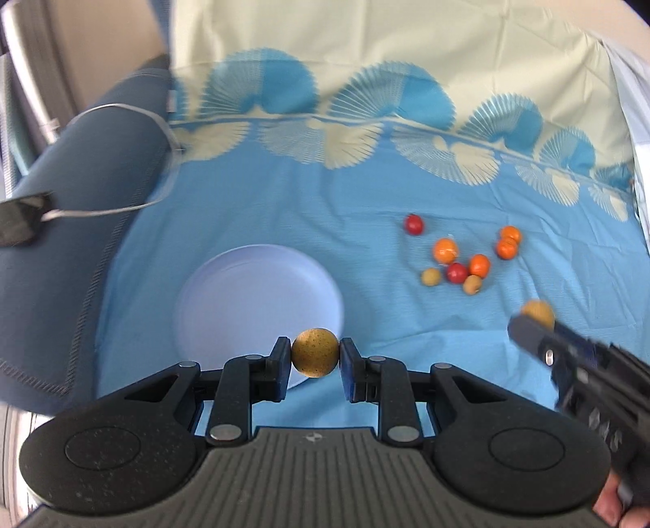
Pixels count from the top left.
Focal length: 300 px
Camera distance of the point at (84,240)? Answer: 310 millimetres
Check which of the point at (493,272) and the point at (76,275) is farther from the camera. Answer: the point at (493,272)
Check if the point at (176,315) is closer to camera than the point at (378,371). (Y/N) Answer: N
